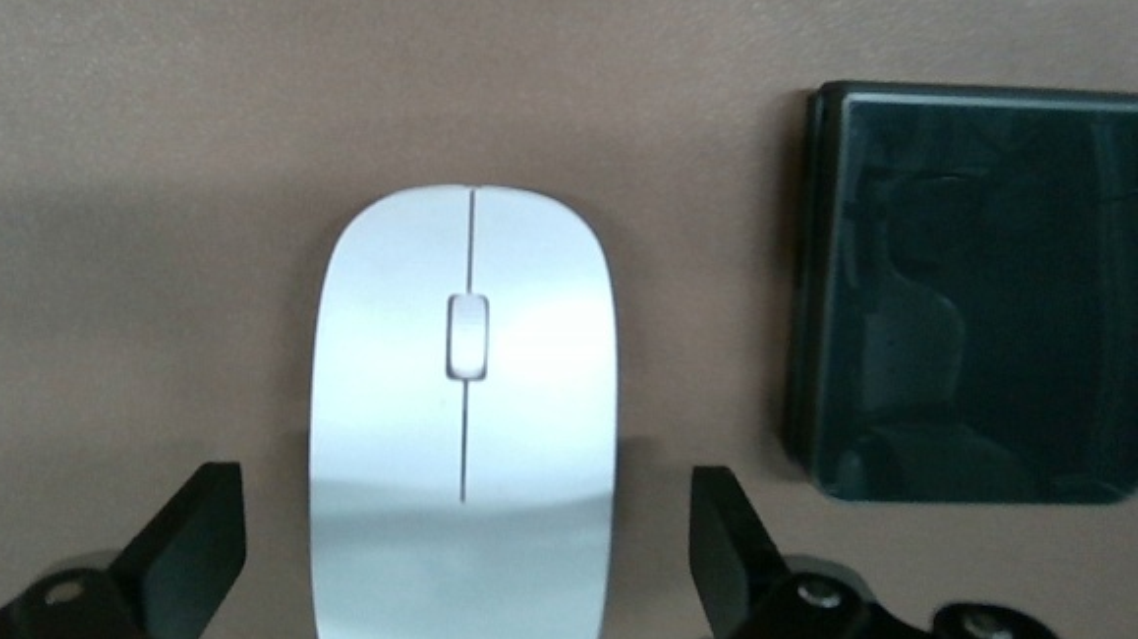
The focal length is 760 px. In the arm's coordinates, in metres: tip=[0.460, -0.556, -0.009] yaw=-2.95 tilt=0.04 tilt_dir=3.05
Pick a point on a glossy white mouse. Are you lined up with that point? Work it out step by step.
Glossy white mouse: at (464, 423)
Spot straight below the gripper: (467, 510)
Gap right in the image: about 0.001 m
Gap up in the image: about 0.029 m
Image right, in the arm's axes = (cos(yaw), sin(yaw)) = (cos(-2.95), sin(-2.95)) = (-0.982, -0.190)
Image up, in the arm's axes = (-sin(yaw), cos(yaw)) = (0.190, -0.982)
Move = gap right * image right + gap up * image up = 0.001 * (-0.982, -0.190) + 0.029 * (0.190, -0.982) = (0.005, -0.029) m
Goal = tip + move = (0.460, -0.556) + (0.005, -0.029) = (0.465, -0.585) m
Length of the move = sqrt(0.005^2 + (-0.029)^2) = 0.029 m
Lined up (within 0.02 m)? 0.029 >= 0.02, so no
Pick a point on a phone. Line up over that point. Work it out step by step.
Phone: at (967, 293)
Spot straight below the gripper: (467, 510)
Gap right in the image: about 0.098 m
Gap up in the image: about 0.048 m
Image right, in the arm's axes = (cos(yaw), sin(yaw)) = (cos(-2.95), sin(-2.95)) = (-0.982, -0.190)
Image up, in the arm's axes = (-sin(yaw), cos(yaw)) = (0.190, -0.982)
Move = gap right * image right + gap up * image up = 0.098 * (-0.982, -0.190) + 0.048 * (0.190, -0.982) = (-0.087, -0.066) m
Goal = tip + move = (0.460, -0.556) + (-0.087, -0.066) = (0.373, -0.622) m
Length of the move = sqrt((-0.087)^2 + (-0.066)^2) = 0.109 m
Lined up before moving (within 0.02 m)? 0.109 >= 0.02, so no
